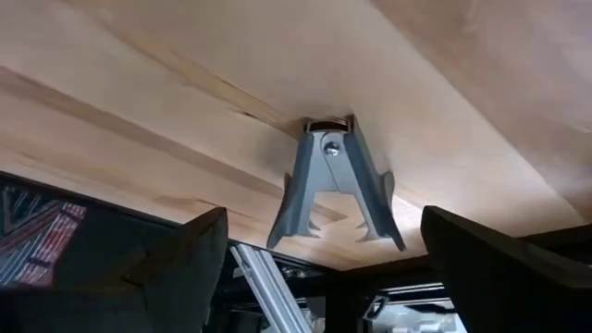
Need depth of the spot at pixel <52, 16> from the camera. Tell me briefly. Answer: 8.5cm.
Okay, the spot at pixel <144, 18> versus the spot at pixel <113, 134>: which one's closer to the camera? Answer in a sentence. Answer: The spot at pixel <144, 18> is in front.
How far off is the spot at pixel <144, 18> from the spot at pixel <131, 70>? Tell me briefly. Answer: Roughly 2.3cm in a straight line.
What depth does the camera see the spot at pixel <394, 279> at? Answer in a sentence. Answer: I'd say 24.3cm.
